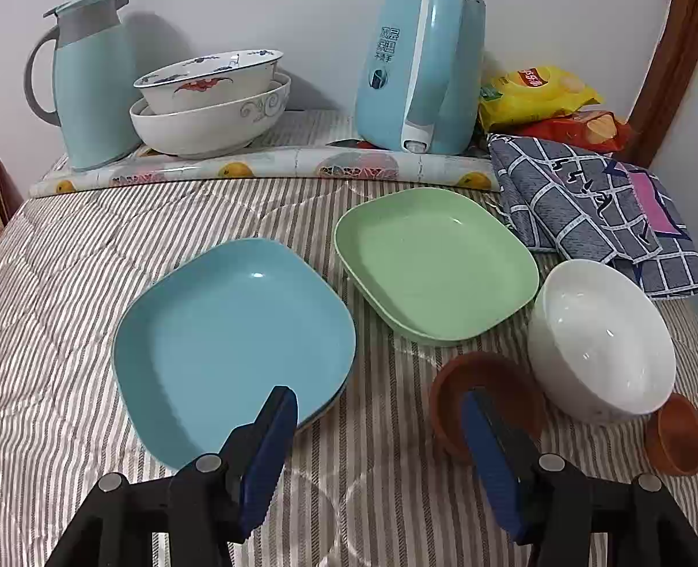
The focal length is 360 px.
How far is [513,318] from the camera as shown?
254mm

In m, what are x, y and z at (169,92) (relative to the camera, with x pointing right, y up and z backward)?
(-0.182, 0.192, -0.284)

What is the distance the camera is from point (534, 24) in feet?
1.18

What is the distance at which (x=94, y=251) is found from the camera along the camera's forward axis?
28.3cm

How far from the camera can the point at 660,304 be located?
275 mm

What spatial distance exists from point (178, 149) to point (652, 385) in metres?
0.46

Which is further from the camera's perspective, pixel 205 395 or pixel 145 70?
pixel 145 70

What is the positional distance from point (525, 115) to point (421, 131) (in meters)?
0.16

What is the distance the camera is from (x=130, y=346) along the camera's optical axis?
0.20 metres

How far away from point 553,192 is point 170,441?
13.45 inches

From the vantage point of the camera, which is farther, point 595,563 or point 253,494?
point 595,563

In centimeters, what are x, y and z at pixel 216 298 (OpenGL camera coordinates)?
(-9.3, -1.0, -23.8)

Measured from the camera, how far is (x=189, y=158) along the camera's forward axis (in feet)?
1.12

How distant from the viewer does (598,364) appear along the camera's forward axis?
210 millimetres

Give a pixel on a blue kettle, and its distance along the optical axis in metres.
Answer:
(423, 71), 0.257 metres

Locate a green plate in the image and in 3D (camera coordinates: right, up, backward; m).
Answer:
(437, 264), at (0.073, 0.016, -0.286)

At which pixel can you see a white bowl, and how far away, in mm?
(602,336), 217 mm

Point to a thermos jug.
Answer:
(89, 83)

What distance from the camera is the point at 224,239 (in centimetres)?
29.3

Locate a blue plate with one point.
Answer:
[236, 342]

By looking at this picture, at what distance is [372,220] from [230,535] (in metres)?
0.26
